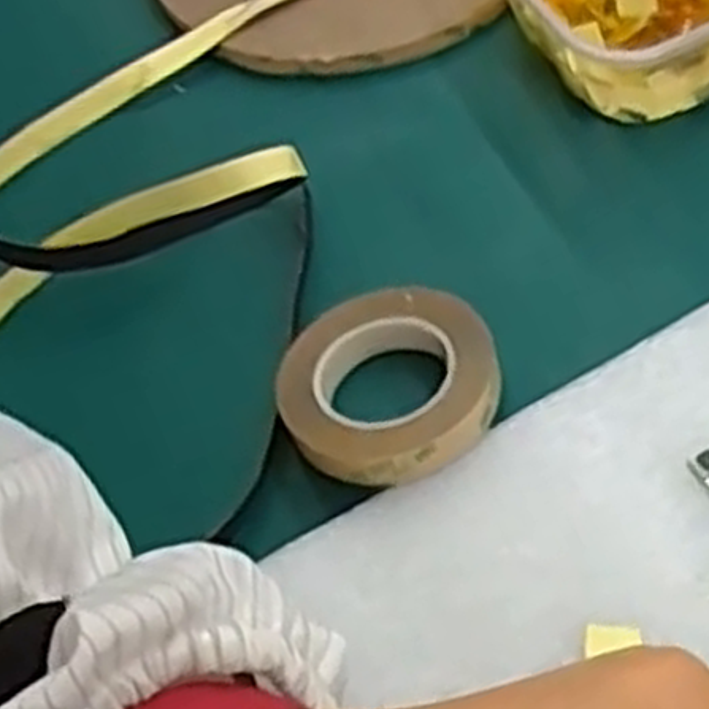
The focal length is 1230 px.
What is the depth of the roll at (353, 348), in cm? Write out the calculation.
Opposite edges: (275, 388), (501, 388)
True size ≈ 6.5 cm
Apparent size = 501 - 275 = 226 px
Distance = focal length × true size / apparent size = 1230 × 6.5 / 226 = 35.4 cm
